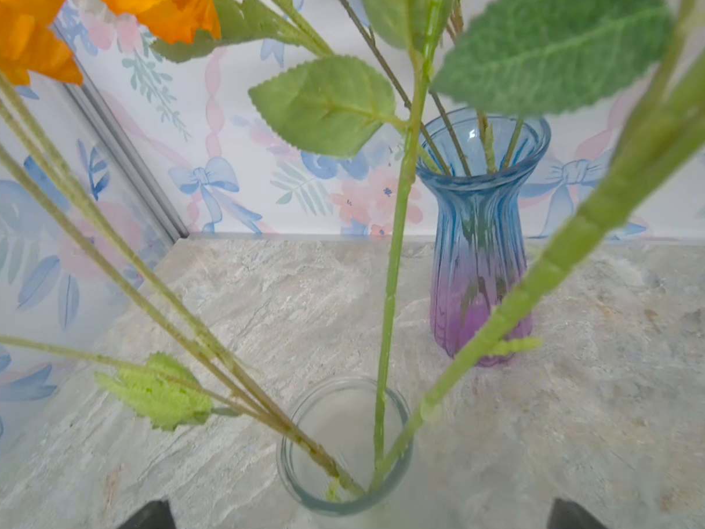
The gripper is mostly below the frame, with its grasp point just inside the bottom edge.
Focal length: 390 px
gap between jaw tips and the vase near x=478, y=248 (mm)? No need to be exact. 276
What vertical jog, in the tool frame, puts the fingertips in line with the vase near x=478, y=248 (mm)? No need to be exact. 26 down
